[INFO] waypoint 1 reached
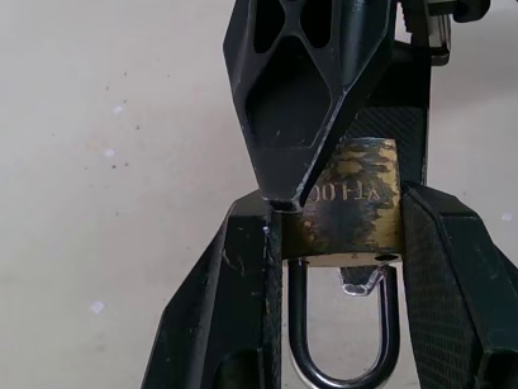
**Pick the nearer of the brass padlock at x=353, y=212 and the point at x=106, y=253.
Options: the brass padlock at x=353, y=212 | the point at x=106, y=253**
the brass padlock at x=353, y=212

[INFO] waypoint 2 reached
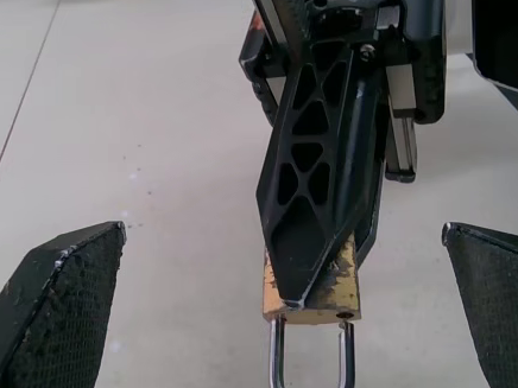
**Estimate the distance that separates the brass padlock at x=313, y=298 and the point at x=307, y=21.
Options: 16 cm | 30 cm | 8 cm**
8 cm

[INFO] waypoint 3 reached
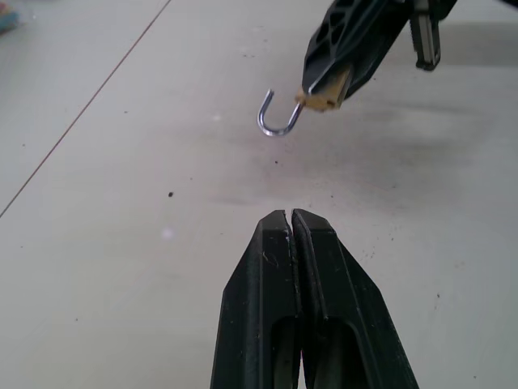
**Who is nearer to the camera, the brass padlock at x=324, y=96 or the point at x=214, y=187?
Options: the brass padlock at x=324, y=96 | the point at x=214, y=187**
the brass padlock at x=324, y=96

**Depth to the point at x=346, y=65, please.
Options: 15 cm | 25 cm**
15 cm

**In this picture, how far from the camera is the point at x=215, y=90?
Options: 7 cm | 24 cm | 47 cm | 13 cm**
24 cm

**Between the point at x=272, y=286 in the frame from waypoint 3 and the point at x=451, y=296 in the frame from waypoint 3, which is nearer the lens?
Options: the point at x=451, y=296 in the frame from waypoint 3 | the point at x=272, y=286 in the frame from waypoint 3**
the point at x=272, y=286 in the frame from waypoint 3

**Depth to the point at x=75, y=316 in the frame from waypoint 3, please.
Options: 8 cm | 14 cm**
14 cm

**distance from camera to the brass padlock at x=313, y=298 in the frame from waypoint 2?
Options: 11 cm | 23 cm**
11 cm

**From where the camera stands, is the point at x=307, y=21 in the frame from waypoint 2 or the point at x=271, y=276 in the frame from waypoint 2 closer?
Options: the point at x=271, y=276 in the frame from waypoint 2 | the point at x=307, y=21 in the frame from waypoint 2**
the point at x=271, y=276 in the frame from waypoint 2

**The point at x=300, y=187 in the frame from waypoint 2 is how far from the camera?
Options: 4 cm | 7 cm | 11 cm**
11 cm

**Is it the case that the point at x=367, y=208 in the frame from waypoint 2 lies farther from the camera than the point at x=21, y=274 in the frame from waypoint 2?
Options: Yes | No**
Yes

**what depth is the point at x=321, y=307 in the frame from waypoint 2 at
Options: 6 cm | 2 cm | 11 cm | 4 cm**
11 cm

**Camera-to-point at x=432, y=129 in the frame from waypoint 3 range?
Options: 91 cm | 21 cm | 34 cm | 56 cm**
21 cm

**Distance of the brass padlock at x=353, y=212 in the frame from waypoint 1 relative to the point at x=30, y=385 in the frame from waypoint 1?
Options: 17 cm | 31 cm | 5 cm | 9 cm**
17 cm

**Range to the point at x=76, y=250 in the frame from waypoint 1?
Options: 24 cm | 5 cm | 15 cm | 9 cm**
24 cm

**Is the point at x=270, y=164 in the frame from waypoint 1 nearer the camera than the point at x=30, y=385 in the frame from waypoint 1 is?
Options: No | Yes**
Yes

